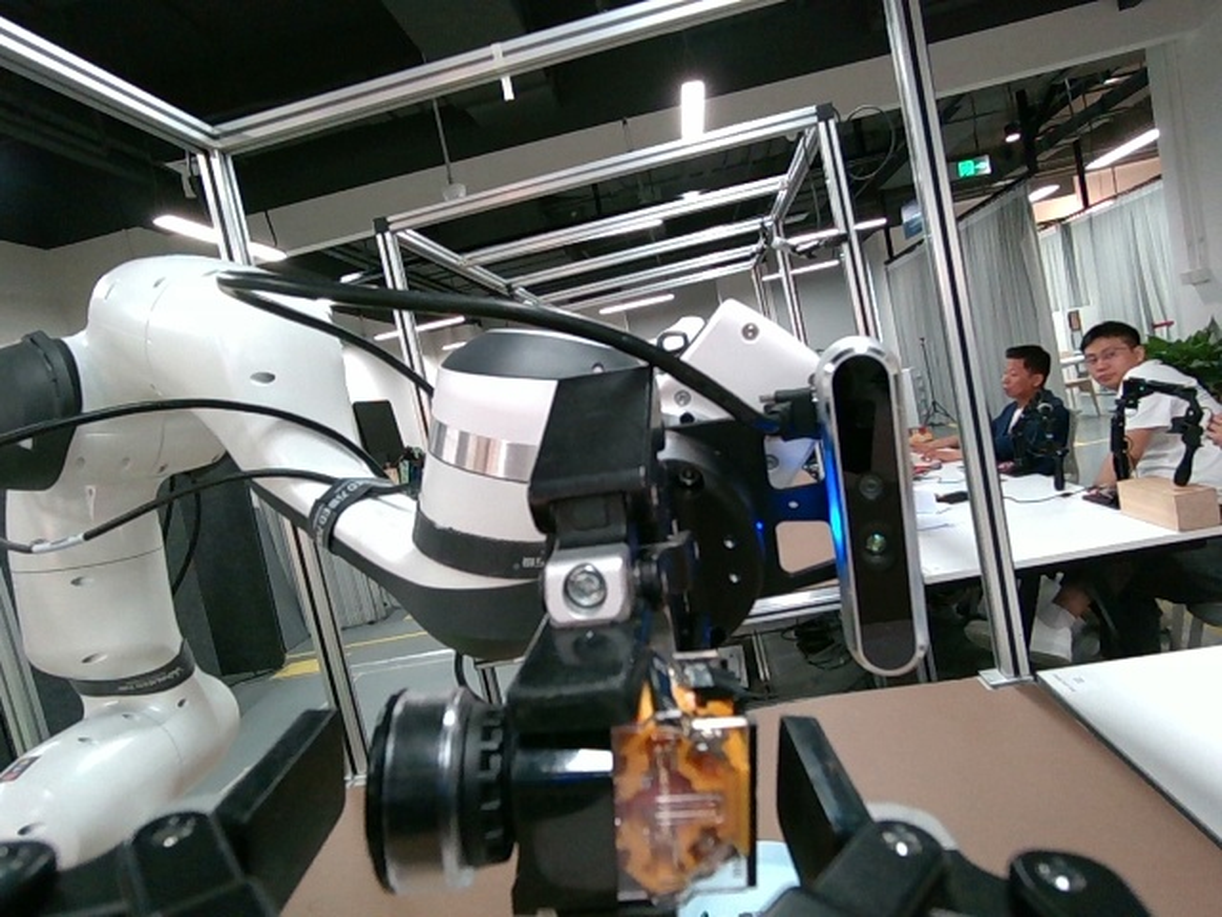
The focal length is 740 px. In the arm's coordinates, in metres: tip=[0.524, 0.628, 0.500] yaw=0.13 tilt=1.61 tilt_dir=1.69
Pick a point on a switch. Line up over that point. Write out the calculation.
Switch: at (682, 805)
Spot straight below the gripper: (567, 730)
Error right in the image ≈ 0.021 m
Error up in the image ≈ -0.014 m
Image right, in the arm's axes = (cos(yaw), sin(yaw)) = (cos(0.13), sin(0.13)) = (0.992, 0.130)
Image up, in the arm's axes = (-sin(yaw), cos(yaw)) = (-0.130, 0.992)
Move = error right × image right + error up × image up = 0.021 × (0.992, 0.130) + (-0.014) × (-0.130, 0.992) = (0.023, -0.011) m
New position = tip + move = (0.524, 0.628) + (0.023, -0.011) = (0.547, 0.617) m
Length of the move = √(0.023² + (-0.011)²) = 0.025 m
Lined up to begin with (within 0.02 m)? 0.025 ≥ 0.02, so no
